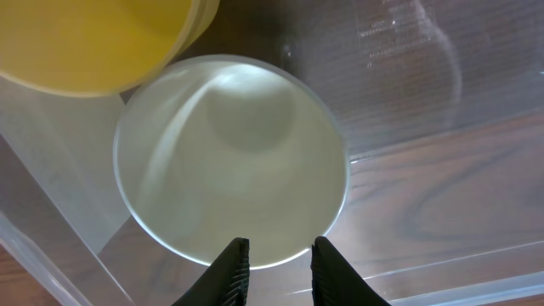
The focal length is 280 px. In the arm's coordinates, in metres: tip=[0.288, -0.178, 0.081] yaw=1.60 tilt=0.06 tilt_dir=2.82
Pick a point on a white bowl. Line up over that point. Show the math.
White bowl: at (231, 158)
Where the gripper would land: (270, 156)
Offset right in the image ≈ -0.024 m
Offset up in the image ≈ -0.001 m
Image right, in the arm's axes = (cos(yaw), sin(yaw)) = (cos(1.60), sin(1.60)) = (-0.029, 1.000)
Image up, in the arm's axes = (-sin(yaw), cos(yaw)) = (-1.000, -0.029)
Move = offset right * image right + offset up * image up = -0.024 * (-0.029, 1.000) + (-0.001) * (-1.000, -0.029) = (0.002, -0.024) m
New position = tip + move = (0.288, -0.178) + (0.002, -0.024) = (0.290, -0.202) m
Distance to move = sqrt(0.002^2 + (-0.024)^2) = 0.024 m
Lined up before the move (within 0.02 m)? 0.024 >= 0.02, so no
